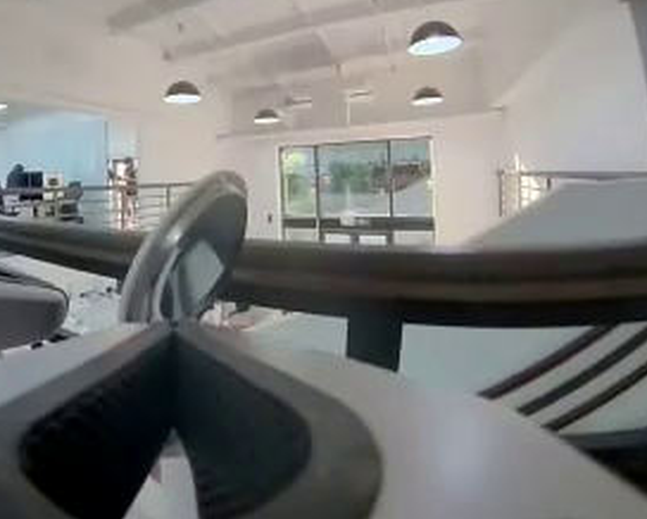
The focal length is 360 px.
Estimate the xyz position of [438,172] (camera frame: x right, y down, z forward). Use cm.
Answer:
(194.8, -133.8, 612.4)

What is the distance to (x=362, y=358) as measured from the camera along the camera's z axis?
1.529ft

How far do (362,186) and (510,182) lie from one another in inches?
92.68

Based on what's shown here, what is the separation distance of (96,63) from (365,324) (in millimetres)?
5512

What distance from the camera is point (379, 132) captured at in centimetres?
610.3

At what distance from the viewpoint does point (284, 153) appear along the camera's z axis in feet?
21.42

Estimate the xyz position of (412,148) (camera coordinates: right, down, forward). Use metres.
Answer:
(1.557, -1.760, 6.109)

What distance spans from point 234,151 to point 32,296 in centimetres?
633.6

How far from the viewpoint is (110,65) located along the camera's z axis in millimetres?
4113

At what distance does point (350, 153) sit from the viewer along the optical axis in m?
6.27

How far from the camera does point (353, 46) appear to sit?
220.04 inches

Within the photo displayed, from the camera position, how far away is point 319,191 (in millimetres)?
6568

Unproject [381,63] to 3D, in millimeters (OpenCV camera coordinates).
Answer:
(1203, -3261, 5853)

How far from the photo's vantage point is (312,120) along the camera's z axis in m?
6.18

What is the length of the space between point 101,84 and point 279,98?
3179 millimetres

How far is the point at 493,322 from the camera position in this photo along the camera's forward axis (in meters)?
0.41

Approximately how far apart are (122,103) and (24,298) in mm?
5723
